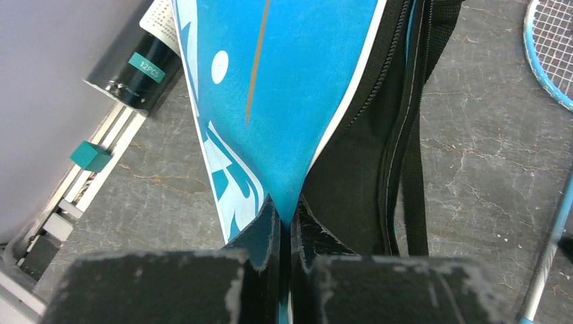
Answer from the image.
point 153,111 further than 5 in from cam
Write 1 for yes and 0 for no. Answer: 1
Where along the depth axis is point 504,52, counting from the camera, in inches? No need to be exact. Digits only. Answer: 12
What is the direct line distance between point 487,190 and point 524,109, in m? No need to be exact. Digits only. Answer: 0.10
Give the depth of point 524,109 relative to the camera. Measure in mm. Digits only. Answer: 304
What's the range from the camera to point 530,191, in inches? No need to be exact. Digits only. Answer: 11
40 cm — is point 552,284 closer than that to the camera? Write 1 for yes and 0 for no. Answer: 1
